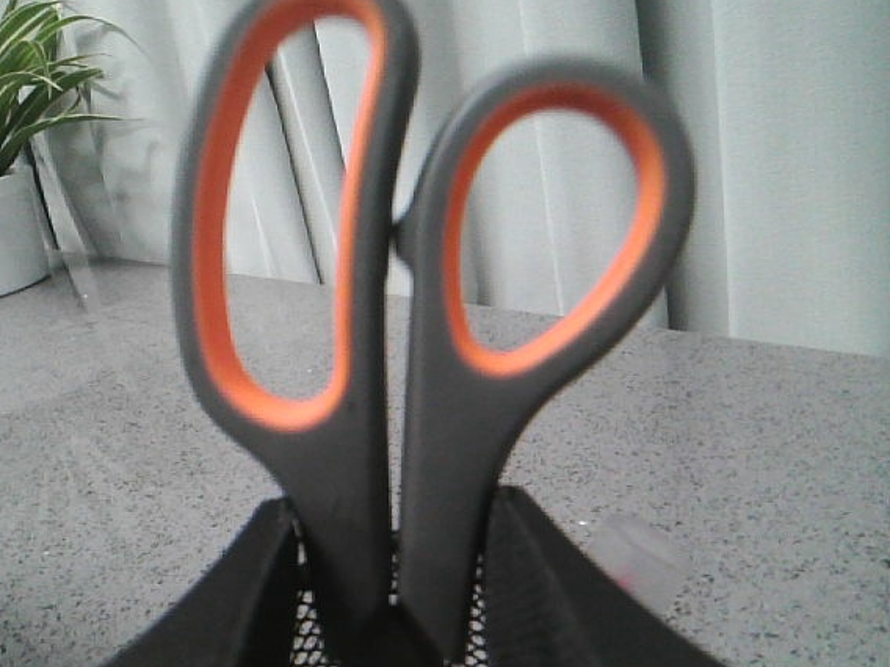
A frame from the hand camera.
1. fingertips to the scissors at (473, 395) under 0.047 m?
Yes.
